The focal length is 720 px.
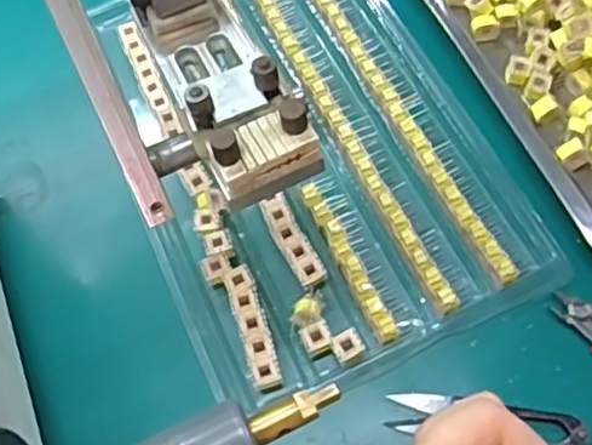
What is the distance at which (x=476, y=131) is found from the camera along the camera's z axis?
18.00 inches

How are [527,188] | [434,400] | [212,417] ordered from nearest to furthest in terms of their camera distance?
[212,417]
[434,400]
[527,188]

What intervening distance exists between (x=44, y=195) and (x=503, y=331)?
0.977 ft

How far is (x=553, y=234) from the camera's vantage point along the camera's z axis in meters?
0.43

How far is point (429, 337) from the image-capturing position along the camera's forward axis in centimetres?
41.2

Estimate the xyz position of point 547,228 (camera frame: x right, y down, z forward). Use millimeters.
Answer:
(148, 3, 428)

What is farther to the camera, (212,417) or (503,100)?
(503,100)

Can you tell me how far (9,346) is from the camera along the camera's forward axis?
383 millimetres

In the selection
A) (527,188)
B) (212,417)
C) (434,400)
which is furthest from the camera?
(527,188)

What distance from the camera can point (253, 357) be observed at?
0.40 meters

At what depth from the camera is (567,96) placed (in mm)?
462

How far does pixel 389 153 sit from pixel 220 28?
170mm

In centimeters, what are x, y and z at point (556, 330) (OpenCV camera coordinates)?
(14.3, 5.8, 40.6)

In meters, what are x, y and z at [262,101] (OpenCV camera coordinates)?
(-0.013, -0.047, 0.277)

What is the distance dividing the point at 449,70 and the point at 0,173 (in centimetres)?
30.8

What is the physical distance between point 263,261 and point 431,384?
0.12 m

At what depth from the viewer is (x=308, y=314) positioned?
40.8cm

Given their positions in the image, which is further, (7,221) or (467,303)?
(7,221)

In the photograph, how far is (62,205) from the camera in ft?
1.54

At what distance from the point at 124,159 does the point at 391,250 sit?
19.0 centimetres

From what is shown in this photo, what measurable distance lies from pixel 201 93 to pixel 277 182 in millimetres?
44

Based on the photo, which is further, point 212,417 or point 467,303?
point 467,303

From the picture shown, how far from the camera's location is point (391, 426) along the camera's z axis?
396 millimetres
